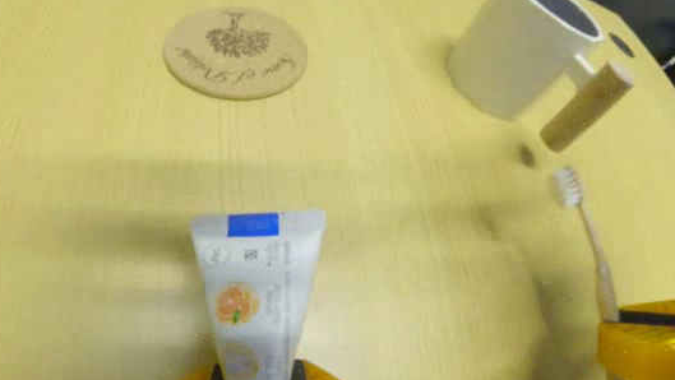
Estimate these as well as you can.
Input: Which sits closer to the camera, the white cup at (519, 45) or the toothpaste at (254, 291), in this frame? Tell me briefly.
Output: Should be the toothpaste.
Input: Which sits closer to the camera, the point at (416, 352) or the round coaster at (235, 54), in this frame? Tell me briefly.
Output: Should be the point at (416, 352).
Input: Which sits closer to the camera, the point at (257, 236) or the point at (28, 327), in this frame? Tell me briefly.
Output: Should be the point at (257, 236).
